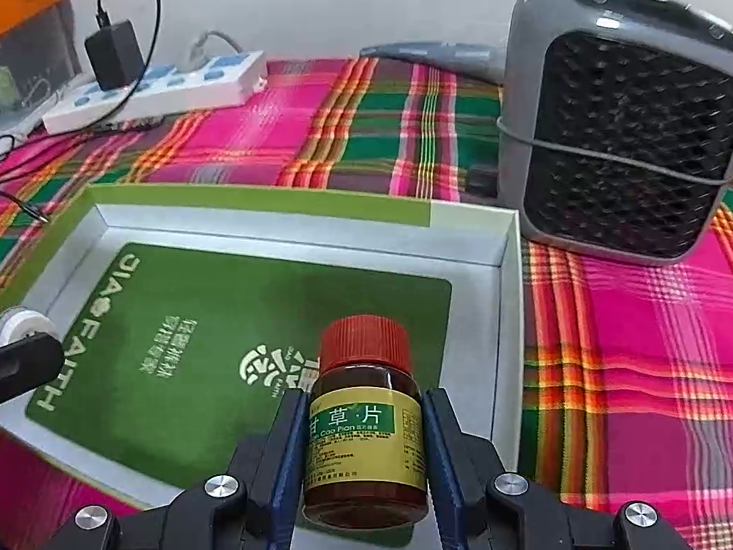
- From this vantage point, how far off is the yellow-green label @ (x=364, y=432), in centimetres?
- The camera is 9.7 centimetres from the yellow-green label @ (x=364, y=432).
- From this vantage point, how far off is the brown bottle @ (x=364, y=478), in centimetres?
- The camera is 8.9 centimetres from the brown bottle @ (x=364, y=478).
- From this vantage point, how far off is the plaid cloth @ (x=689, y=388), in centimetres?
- The camera is 15.0 centimetres from the plaid cloth @ (x=689, y=388).
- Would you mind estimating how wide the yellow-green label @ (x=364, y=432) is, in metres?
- Around 0.027 metres, I'd say.
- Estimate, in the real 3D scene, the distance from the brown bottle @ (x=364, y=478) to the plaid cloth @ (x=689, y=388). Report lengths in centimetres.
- Best guess: 15.7 centimetres.
